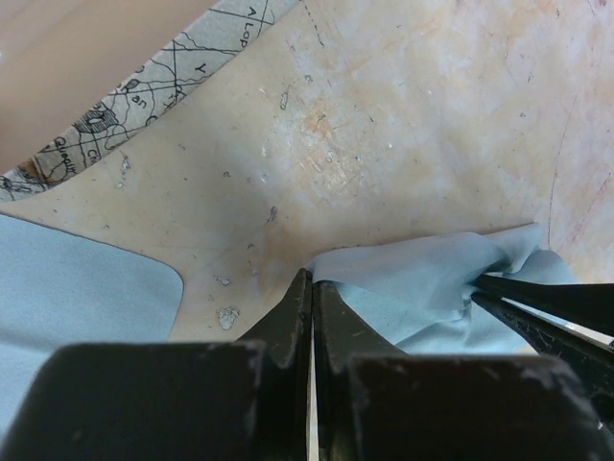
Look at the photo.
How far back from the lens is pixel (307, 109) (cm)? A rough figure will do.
14 centimeters
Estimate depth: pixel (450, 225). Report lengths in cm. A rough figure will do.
17 centimeters
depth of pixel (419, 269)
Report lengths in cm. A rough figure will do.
16 centimeters
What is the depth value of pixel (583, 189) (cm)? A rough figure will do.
20 centimeters
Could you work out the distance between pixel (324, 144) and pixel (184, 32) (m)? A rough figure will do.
0.08 meters
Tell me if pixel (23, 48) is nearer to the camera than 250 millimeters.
Yes
